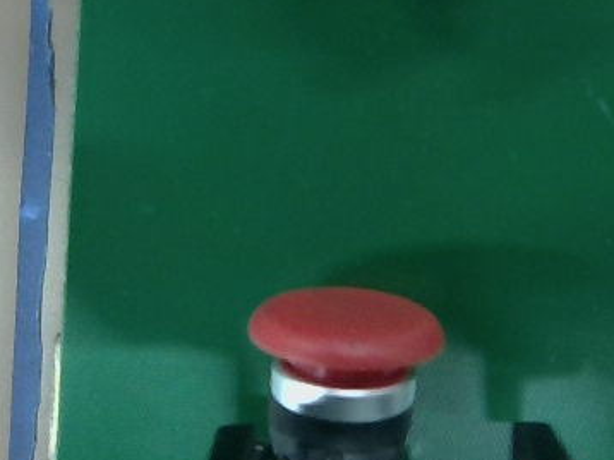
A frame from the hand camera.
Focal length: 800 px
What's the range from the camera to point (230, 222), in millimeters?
178mm.
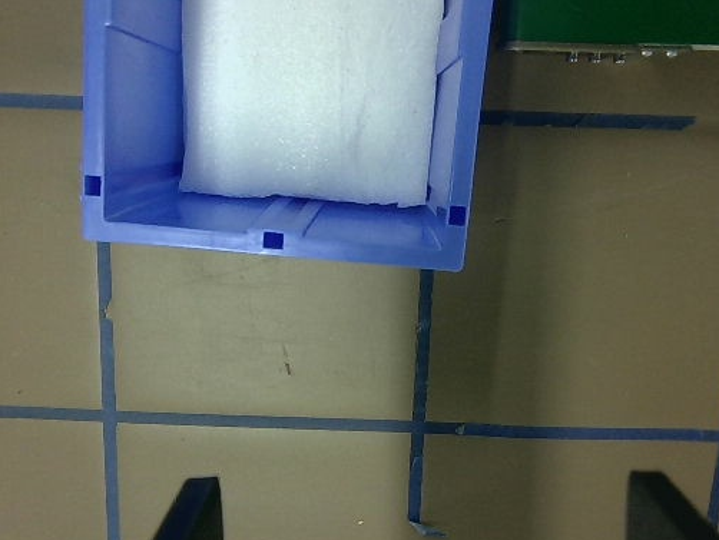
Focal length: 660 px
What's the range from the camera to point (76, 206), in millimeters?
490mm.
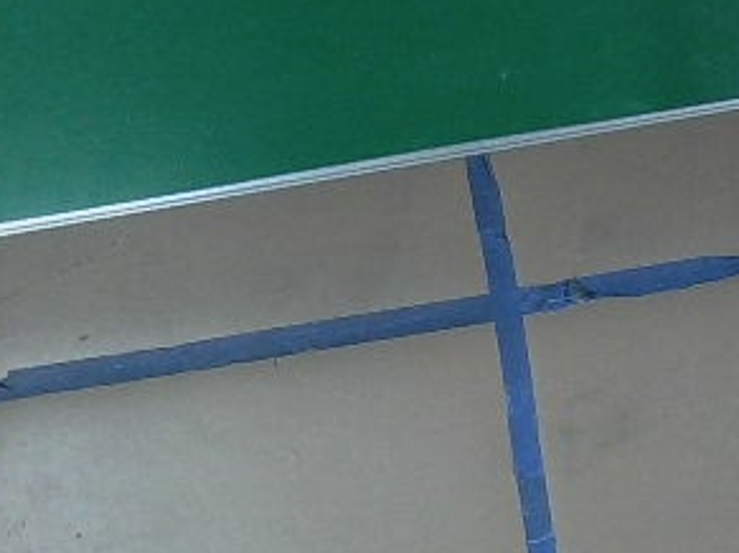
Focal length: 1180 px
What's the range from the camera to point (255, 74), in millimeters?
349mm.
